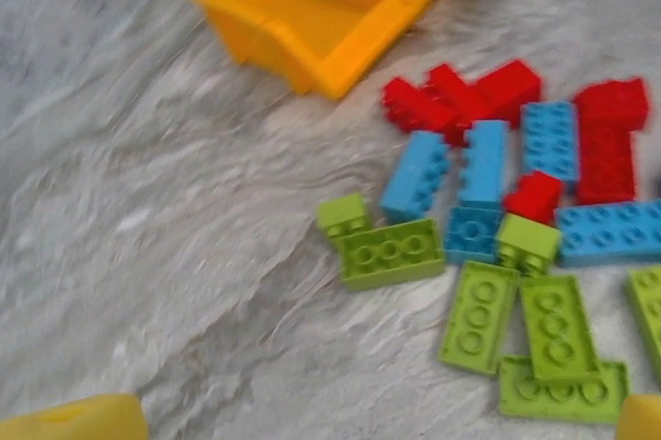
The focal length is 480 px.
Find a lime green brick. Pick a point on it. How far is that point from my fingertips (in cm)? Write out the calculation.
Where the fingertips would meet: pixel (378, 422), depth ≈ 9.3 cm
Lime green brick: pixel (399, 253), depth ≈ 29.6 cm
Forward = object depth - fingertip depth = 29.6 - 9.3 = 20.3 cm
Right of the fingertips ≈ 1.6 cm
Down from the fingertips ≈ -2.8 cm
Distance = sqrt(forward^2 + right^2 + down^2) = sqrt(20.3^2 + 1.6^2 + (-2.8)^2) = 20.6 cm
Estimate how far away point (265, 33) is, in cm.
36.1
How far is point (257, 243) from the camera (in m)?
0.355
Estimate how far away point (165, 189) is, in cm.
40.6
